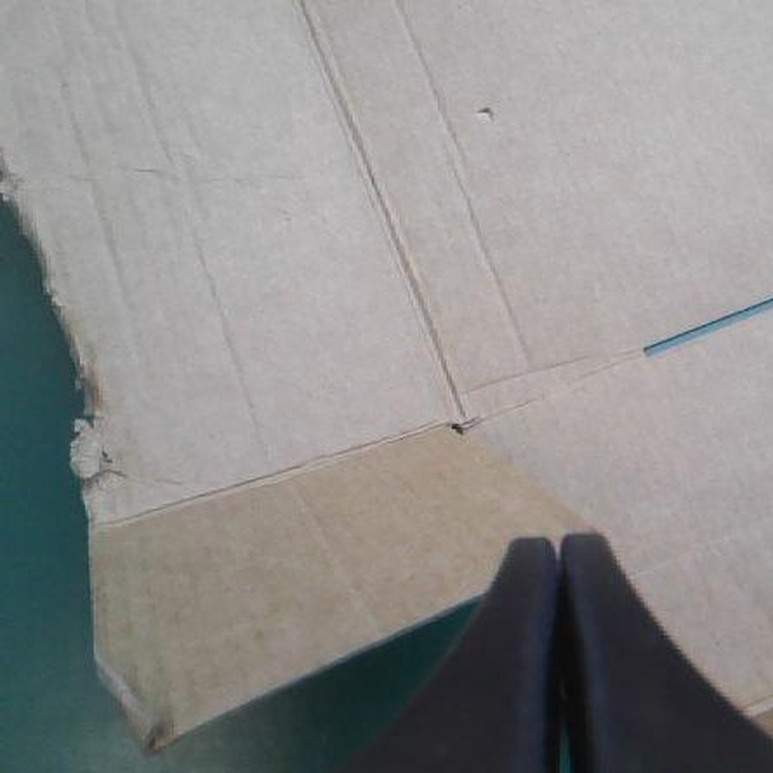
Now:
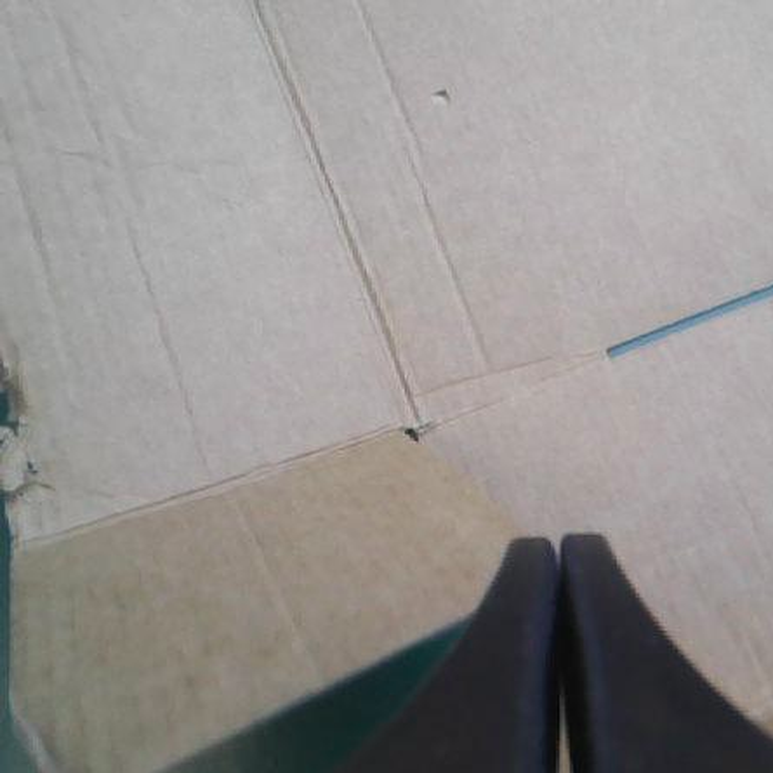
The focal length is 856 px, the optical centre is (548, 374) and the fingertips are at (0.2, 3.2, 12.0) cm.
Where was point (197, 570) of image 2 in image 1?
[261, 545]
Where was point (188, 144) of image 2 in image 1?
[249, 161]
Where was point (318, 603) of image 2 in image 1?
[375, 569]
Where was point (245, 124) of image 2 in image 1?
[302, 142]
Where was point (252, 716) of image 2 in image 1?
[318, 662]
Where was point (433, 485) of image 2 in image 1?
[479, 472]
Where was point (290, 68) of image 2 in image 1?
[344, 90]
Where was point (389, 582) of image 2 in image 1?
[441, 551]
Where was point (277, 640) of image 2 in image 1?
[337, 600]
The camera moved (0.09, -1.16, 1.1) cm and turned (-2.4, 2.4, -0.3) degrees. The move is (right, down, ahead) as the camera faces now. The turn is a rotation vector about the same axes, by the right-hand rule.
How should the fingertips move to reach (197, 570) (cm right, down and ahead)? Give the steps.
In image 1: (261, 545)
Lens distortion: small
Corrected for the turn = (261, 545) rotated by (2.4, -2.4, 0.3) degrees = (222, 509)
Parallax in y = 509 - 570 = -61 px
Pixels from centre = 509 - 374 = 135 px
Depth = (focal length · move down - pixels from centre · move ahead) / parallax = (856 · (-1.16) - 135 · 1.1) / (-61) = (-992.96 - 148.5) / (-61) = -1141.46 / (-61) = 18.7 cm
Right of the camera = (x - centre x) · depth / focal length = (197 - 548) · 18.7 / 856 = -7.7 cm
Down from the camera = (y - centre y) · depth / focal length = (570 - 374) · 18.7 / 856 = 4.3 cm
From the fingertips = (right, down, depth) - fingertips = (-7.7, 4.3, 18.7) - (0.2, 3.2, 12.0) = (-7.9, 1.1, 6.7) cm
Between the fingers? no
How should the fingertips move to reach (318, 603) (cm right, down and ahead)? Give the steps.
In image 1: (375, 569)
Lens distortion: small
Corrected for the turn = (375, 569) rotated by (2.4, -2.4, 0.3) degrees = (338, 532)
Parallax in y = 532 - 603 = -71 px
Pixels from centre = 532 - 374 = 158 px
Depth = (focal length · move down - pixels from centre · move ahead) / parallax = (856 · (-1.16) - 158 · 1.1) / (-71) = (-992.96 - 173.8) / (-71) = -1166.76 / (-71) = 16.4 cm
Right of the camera = (x - centre x) · depth / focal length = (318 - 548) · 16.4 / 856 = -4.4 cm
Down from the camera = (y - centre y) · depth / focal length = (603 - 374) · 16.4 / 856 = 4.4 cm
From the fingertips = (right, down, depth) - fingertips = (-4.4, 4.4, 16.4) - (0.2, 3.2, 12.0) = (-4.6, 1.2, 4.4) cm
Between the fingers? no
